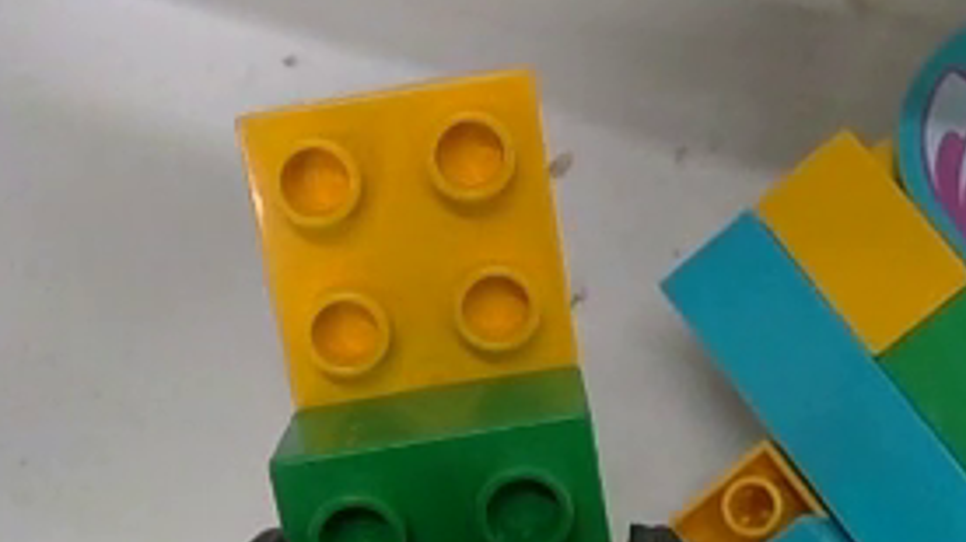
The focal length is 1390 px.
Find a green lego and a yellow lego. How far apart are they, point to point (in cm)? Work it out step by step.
Green lego: pixel (439, 508), depth ≈ 13.2 cm
Yellow lego: pixel (411, 232), depth ≈ 14.3 cm
Gap in the image plane ≈ 2.8 cm
Depth gap = 14.3 - 13.2 = 1.1 cm
Distance = √(gap in the image plane² + depth gap²) = √(2.8² + 1.1²) = 3.0 cm
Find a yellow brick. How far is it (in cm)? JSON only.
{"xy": [761, 494], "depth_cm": 21.5}
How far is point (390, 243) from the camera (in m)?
0.14
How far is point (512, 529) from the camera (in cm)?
13.2
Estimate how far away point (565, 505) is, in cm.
13.0
